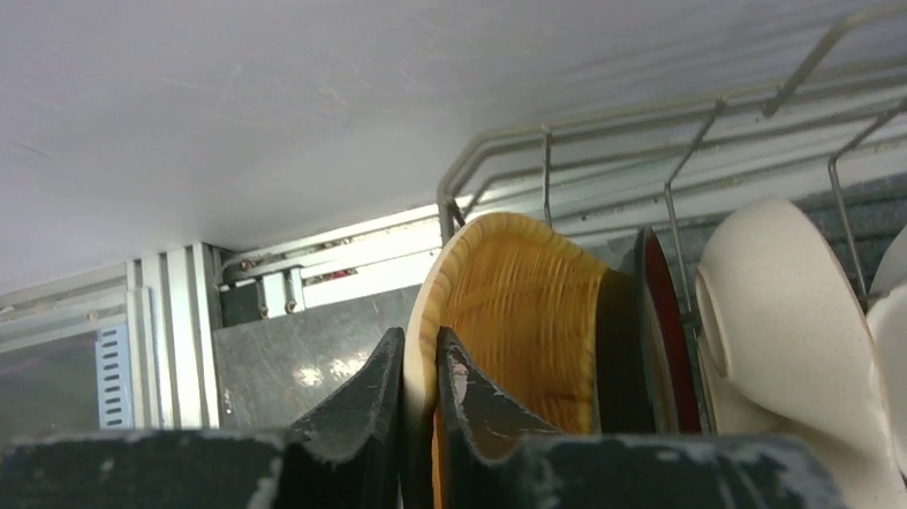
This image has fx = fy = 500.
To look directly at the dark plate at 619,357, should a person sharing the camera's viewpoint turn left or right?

Right

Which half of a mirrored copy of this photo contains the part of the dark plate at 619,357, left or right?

Left

